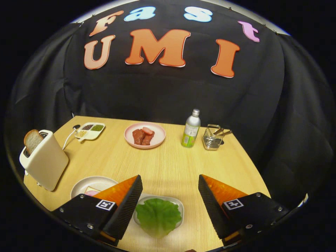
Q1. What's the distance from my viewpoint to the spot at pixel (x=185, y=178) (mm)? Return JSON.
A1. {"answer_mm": 340}

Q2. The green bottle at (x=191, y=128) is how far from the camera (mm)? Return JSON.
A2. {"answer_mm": 452}

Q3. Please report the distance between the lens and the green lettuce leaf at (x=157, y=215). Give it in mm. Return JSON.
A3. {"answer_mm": 208}

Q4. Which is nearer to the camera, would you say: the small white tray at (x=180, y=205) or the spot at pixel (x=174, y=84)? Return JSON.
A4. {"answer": "small white tray at (x=180, y=205)"}

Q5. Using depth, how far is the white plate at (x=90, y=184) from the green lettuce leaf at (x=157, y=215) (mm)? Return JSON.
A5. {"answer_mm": 230}

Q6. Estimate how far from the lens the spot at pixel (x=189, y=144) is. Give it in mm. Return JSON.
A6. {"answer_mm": 485}

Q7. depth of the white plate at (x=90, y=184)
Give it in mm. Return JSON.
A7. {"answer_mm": 256}

